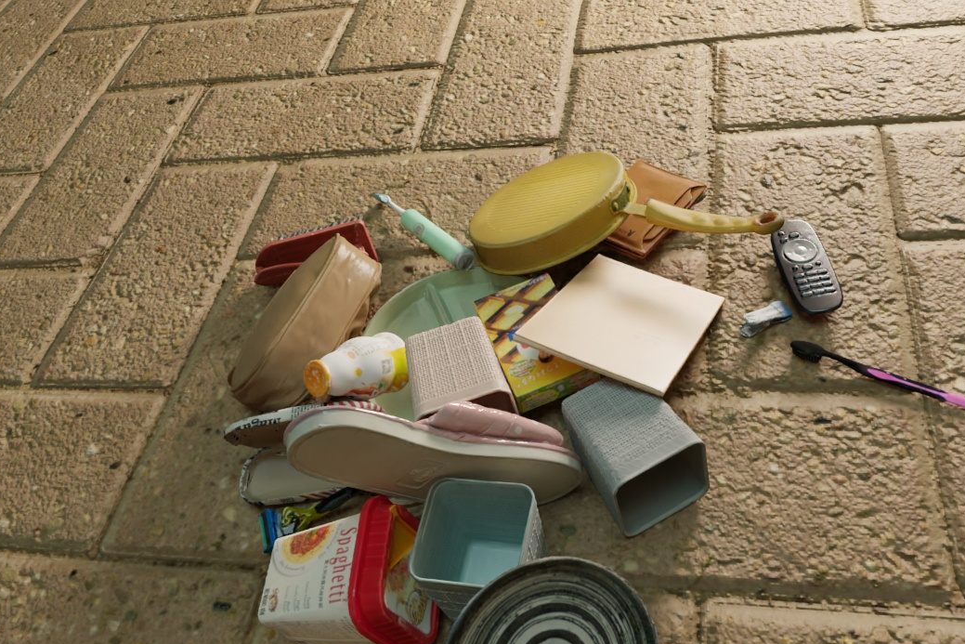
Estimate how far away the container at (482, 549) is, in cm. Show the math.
Edge pixels: (453, 478), (453, 619)
Actual size ≈ 11.8 cm
Apparent size = 619 − 478 = 141 px
Focal length ≈ 850 px
Distance = focal length × actual size ÷ apparent size = 850 × 11.8 ÷ 141 = 71.1 cm
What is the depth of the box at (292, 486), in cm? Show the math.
Edge pixels: (224, 436), (383, 410)
Actual size ≈ 15.7 cm
Apparent size = √((383 − 224)² + (436 − 410)²) = 161 px
Distance = focal length × actual size ÷ apparent size = 850 × 15.7 ÷ 161 = 82.9 cm
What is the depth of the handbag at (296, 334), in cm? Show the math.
Edge pixels: (365, 252), (240, 403)
Actual size ≈ 21.0 cm
Apparent size = √((365 − 240)² + (403 − 252)²) = 196 px
Distance = focal length × actual size ÷ apparent size = 850 × 21.0 ÷ 196 = 91.1 cm
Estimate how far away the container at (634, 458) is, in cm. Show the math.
Edge pixels: (598, 381), (675, 513)
Actual size ≈ 13.8 cm
Apparent size = √((675 − 598)² + (513 − 381)²) = 153 px
Distance = focal length × actual size ÷ apparent size = 850 × 13.8 ÷ 153 = 76.7 cm
